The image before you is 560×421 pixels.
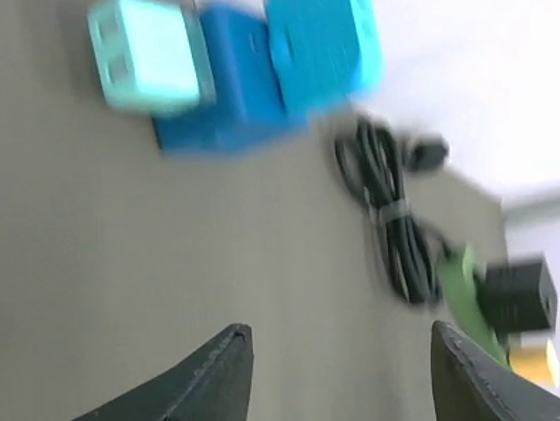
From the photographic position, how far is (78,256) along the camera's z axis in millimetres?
247

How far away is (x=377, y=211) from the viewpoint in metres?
0.452

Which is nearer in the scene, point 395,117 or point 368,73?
point 368,73

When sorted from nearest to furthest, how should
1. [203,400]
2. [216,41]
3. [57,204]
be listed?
1. [203,400]
2. [57,204]
3. [216,41]

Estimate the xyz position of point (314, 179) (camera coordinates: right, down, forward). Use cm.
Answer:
(2.6, -2.2, 40.7)

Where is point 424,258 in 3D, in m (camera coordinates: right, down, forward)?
(0.119, 0.039, 0.448)

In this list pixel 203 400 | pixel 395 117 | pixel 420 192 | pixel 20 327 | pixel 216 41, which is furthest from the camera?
pixel 420 192

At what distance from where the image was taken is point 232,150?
1.031 feet

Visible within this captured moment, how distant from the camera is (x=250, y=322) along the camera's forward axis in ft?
1.049

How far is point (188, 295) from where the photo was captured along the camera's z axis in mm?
288

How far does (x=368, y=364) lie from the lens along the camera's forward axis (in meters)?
0.406

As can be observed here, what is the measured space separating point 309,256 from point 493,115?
251mm

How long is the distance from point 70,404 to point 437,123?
1.342 ft

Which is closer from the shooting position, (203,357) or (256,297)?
(203,357)

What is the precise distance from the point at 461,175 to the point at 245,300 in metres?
0.433

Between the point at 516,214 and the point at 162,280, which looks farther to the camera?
the point at 516,214

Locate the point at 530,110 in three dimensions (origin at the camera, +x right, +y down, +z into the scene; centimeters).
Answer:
(23.2, -9.3, 50.2)

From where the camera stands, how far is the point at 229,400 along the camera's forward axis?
12.0cm

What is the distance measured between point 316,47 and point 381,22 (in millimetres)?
122

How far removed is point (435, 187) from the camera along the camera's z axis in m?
0.590

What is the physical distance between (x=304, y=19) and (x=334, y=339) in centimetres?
21.2

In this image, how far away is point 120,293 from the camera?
0.258m

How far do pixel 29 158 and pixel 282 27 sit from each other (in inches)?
5.14
